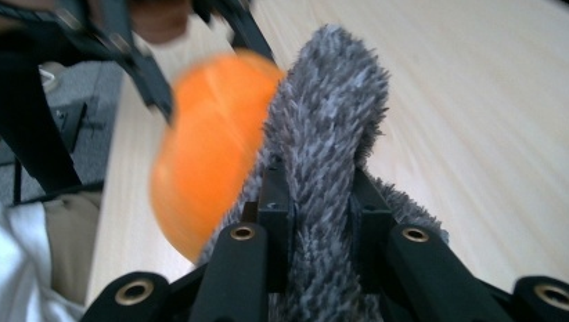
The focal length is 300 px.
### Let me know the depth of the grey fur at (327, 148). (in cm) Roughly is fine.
About 8 cm from the camera.

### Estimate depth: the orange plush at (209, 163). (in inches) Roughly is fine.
5 in from the camera.

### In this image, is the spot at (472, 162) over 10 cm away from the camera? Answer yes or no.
Yes

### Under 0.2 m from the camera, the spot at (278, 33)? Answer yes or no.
No

